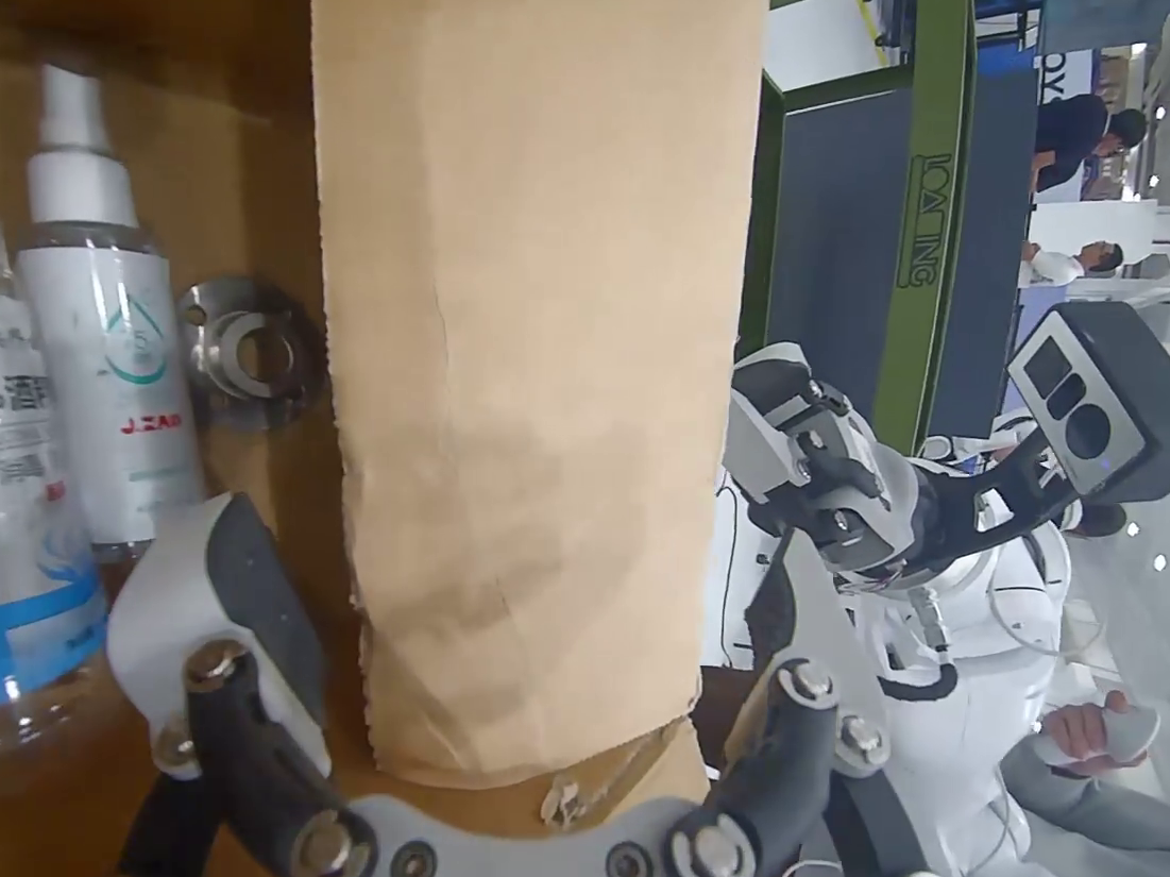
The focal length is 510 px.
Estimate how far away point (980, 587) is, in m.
0.251
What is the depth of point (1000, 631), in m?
0.274
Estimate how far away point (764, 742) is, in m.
0.073
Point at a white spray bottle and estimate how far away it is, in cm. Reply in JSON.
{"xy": [102, 338], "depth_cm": 13.4}
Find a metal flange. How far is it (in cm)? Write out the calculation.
Position in the image: (248, 348)
Endpoints: (243, 276), (268, 430)
Size in the image = √((268 - 243)² + (430 - 276)²) = 156 px
Actual size ≈ 5.5 cm
Depth = focal length × actual size / size in the image = 510 × 5.5 / 156 = 18.0 cm
